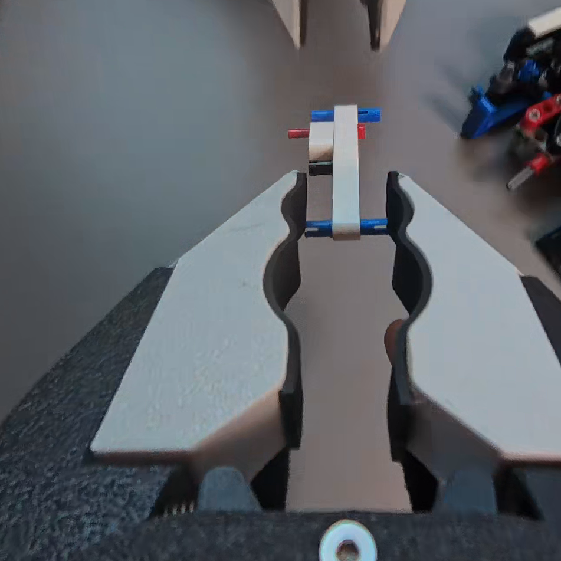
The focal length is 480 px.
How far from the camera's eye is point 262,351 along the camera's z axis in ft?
0.264

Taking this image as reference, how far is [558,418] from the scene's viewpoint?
0.065 metres

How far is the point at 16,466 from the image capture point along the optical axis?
70mm

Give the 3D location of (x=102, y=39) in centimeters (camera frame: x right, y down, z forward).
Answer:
(-8.5, -12.0, 23.6)

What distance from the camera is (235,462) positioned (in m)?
0.073

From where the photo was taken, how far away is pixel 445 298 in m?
0.085

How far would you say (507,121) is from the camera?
0.213 meters

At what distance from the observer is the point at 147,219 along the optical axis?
208 millimetres

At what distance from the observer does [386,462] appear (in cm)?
17.7

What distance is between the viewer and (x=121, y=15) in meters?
0.240
